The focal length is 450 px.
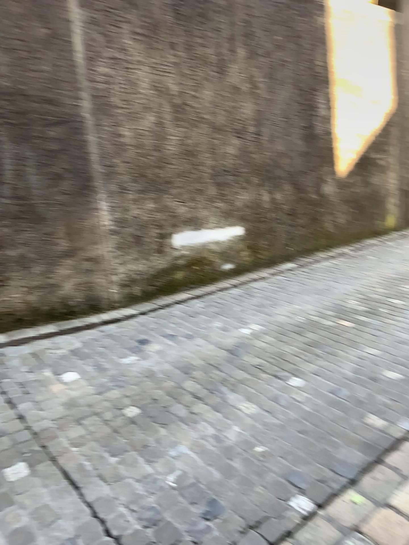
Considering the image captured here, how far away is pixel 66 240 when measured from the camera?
3311 millimetres

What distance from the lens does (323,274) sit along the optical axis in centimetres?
480

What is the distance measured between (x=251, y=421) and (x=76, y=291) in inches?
69.3

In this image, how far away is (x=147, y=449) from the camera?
2.05 meters

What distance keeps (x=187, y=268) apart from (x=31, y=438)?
7.41 feet

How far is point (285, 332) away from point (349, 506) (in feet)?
5.40

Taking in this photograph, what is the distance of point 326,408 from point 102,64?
110 inches

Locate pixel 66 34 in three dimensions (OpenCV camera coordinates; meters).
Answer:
(-0.95, -1.62, 3.11)

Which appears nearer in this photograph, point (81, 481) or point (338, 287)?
point (81, 481)

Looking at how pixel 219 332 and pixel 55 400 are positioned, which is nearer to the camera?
pixel 55 400

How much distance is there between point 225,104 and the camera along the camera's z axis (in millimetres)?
4246

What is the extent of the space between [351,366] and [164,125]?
2.38 meters

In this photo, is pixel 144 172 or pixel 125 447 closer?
pixel 125 447

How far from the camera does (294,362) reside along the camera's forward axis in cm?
288

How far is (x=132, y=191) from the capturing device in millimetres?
3607

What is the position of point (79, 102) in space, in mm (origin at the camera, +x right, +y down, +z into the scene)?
(-898, -1198, 3221)

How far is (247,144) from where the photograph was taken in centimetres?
452

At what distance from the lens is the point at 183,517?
1.69 m

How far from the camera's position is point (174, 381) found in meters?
2.62

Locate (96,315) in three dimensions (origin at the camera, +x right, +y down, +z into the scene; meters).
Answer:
(-0.85, 0.34, 3.51)

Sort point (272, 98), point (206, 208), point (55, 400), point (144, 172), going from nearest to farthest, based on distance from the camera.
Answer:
point (55, 400) → point (144, 172) → point (206, 208) → point (272, 98)

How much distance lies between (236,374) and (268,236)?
248 centimetres

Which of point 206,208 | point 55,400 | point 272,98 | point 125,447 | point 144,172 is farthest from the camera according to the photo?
point 272,98
